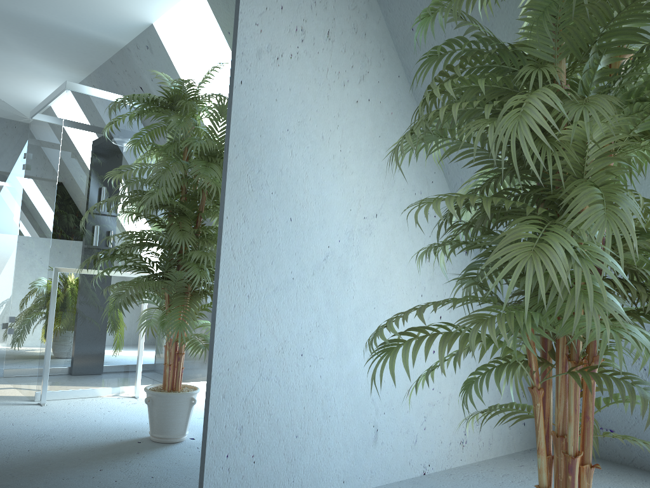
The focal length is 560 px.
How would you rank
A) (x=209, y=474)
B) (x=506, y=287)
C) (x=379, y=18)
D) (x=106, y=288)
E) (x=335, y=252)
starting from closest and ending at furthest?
(x=106, y=288) → (x=209, y=474) → (x=335, y=252) → (x=379, y=18) → (x=506, y=287)

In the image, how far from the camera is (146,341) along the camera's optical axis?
1788mm

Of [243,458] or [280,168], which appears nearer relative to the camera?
[243,458]

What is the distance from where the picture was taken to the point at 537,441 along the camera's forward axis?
1.33m

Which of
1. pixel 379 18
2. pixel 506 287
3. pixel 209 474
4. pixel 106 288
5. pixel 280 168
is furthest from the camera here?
pixel 506 287

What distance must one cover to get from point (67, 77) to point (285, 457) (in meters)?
1.49

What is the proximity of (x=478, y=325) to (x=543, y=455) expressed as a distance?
1.47 ft

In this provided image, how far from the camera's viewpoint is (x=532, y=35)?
1366 millimetres

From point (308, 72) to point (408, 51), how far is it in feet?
1.82

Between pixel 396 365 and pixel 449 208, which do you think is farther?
pixel 396 365

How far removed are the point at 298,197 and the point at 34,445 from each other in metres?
1.18

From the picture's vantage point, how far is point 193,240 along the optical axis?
1.90 m

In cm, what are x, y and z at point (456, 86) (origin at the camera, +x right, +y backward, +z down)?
(31, -132, -37)

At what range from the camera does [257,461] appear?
6.63 feet

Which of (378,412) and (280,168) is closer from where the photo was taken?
(280,168)

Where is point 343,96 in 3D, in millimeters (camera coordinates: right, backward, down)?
(78, -2334, -612)

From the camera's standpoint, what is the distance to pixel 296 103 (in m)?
2.18

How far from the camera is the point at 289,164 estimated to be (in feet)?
7.04

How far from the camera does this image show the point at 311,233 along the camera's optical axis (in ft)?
7.24

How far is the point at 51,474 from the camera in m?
1.60

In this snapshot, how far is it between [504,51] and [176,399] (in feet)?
4.70

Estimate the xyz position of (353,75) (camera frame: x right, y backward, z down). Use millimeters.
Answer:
(119, -2372, -710)

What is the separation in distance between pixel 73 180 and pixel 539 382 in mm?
1391
